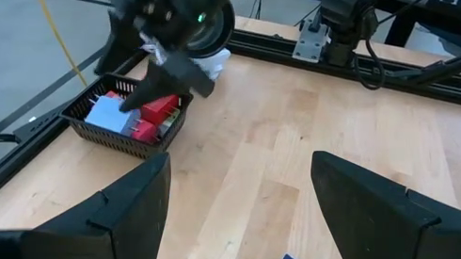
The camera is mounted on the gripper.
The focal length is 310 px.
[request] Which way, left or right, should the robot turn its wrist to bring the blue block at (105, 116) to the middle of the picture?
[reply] left
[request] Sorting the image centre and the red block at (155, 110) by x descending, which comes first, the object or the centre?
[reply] the centre
